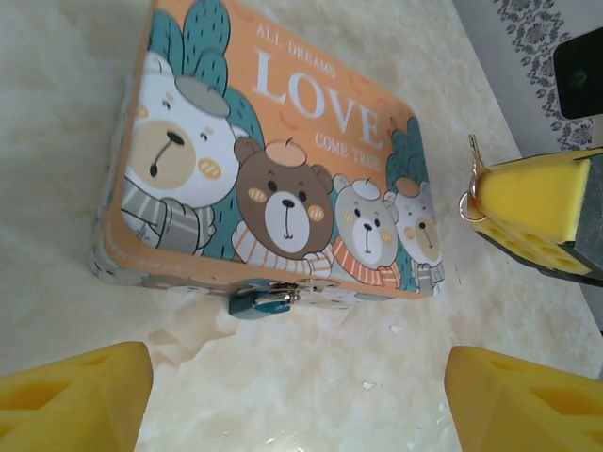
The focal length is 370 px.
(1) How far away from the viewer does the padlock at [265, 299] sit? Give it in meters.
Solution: Somewhere near 0.183 meters.
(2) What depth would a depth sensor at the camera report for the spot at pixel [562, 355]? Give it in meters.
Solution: It's about 0.448 meters away.
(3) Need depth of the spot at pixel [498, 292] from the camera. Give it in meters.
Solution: Roughly 0.397 meters.
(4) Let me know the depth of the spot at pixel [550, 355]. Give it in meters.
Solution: It's roughly 0.427 meters from the lens.
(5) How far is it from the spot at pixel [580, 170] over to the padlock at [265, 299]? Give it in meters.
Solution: My estimate is 0.144 meters.
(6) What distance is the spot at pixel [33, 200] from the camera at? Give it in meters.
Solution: About 0.164 meters from the camera.
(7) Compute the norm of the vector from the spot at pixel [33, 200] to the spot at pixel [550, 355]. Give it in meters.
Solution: It's about 0.517 meters.
